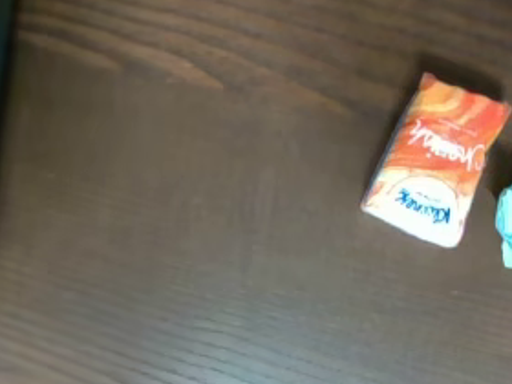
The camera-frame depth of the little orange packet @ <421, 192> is 11.3in.
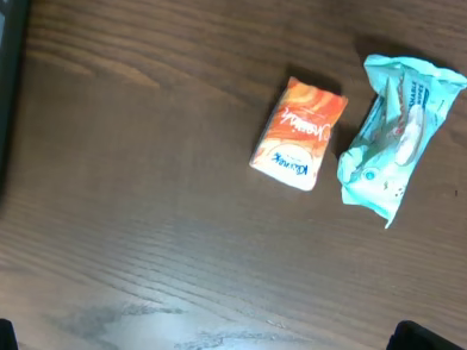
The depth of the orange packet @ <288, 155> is 11.3in.
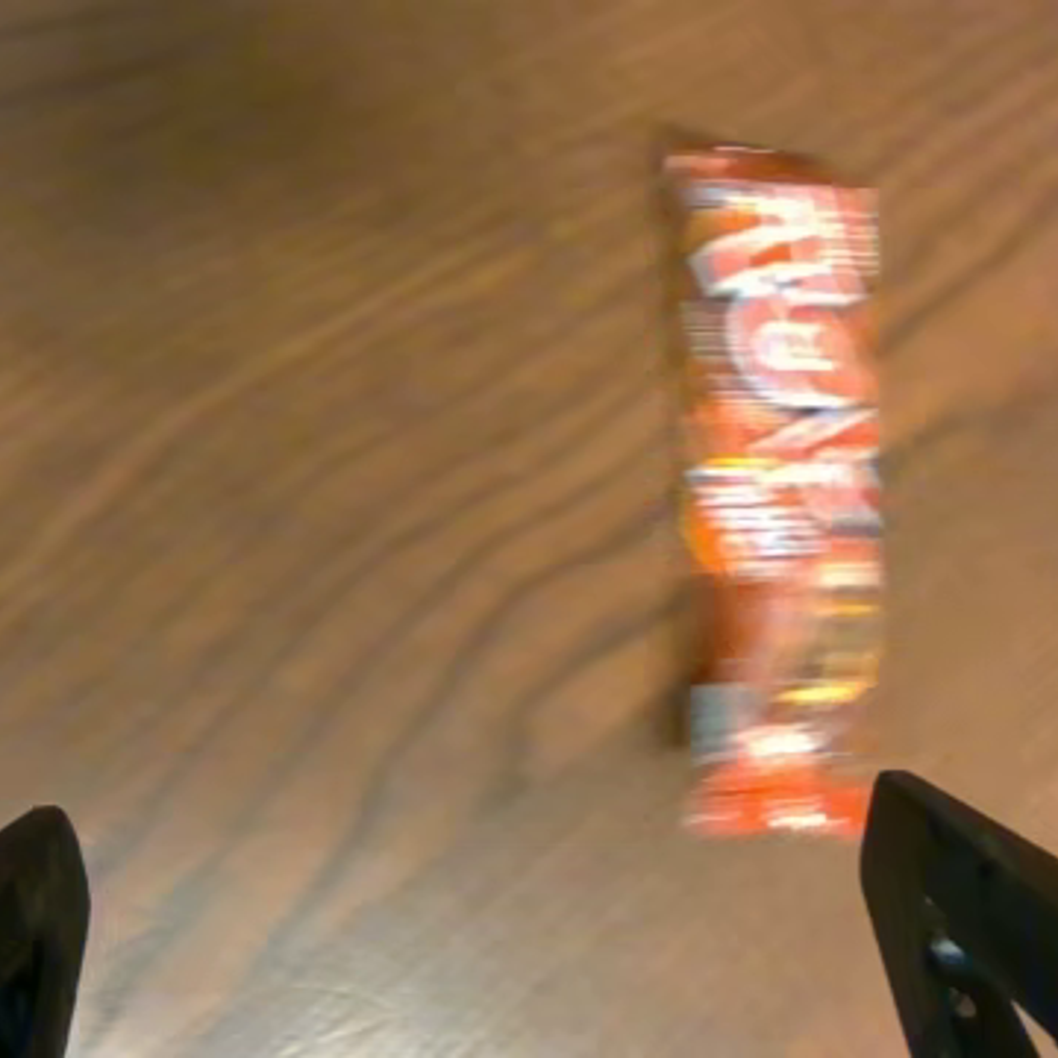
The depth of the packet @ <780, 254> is 10.3in.
